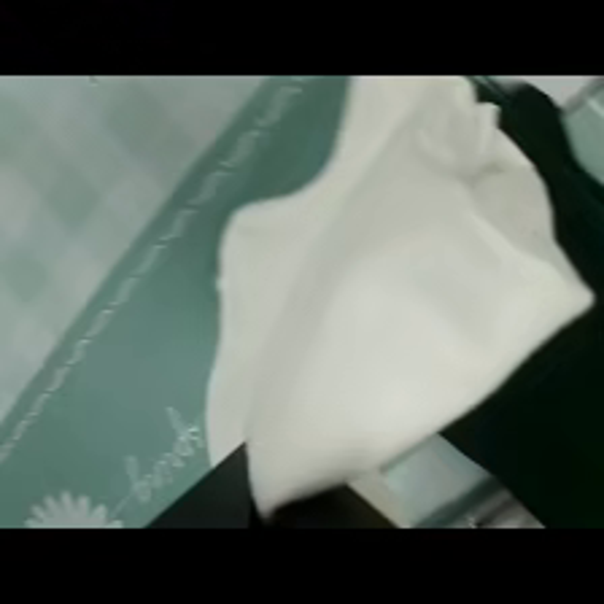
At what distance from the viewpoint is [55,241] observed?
0.525m

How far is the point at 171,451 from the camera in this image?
0.541 m

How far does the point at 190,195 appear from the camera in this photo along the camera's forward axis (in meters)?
0.466

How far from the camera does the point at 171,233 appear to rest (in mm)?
480

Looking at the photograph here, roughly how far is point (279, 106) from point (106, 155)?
5.85 inches

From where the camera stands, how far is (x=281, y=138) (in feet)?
1.412

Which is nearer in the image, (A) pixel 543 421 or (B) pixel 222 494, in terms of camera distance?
(B) pixel 222 494

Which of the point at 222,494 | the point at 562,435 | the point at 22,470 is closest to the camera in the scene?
the point at 222,494

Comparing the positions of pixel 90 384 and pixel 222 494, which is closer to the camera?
pixel 222 494

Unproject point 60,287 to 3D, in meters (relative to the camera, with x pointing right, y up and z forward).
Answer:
(-0.174, 0.042, 0.533)

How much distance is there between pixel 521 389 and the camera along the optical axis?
0.417m

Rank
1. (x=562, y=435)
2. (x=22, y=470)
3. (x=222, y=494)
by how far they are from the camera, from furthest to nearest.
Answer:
(x=22, y=470) > (x=562, y=435) > (x=222, y=494)

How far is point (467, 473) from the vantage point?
451mm

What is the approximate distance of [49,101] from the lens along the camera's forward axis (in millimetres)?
490

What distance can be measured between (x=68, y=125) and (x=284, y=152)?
184 millimetres

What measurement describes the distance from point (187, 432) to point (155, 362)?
6.7cm

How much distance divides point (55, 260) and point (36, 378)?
0.374 ft

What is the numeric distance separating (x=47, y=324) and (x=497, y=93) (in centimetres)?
39.9

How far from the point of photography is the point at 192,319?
1.623 ft

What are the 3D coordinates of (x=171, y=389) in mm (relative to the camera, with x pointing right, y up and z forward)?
(-77, -46, 522)

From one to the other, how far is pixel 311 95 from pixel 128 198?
0.166 meters

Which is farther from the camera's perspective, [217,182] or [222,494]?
[217,182]

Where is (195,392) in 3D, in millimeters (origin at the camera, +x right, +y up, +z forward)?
(-56, -47, 514)
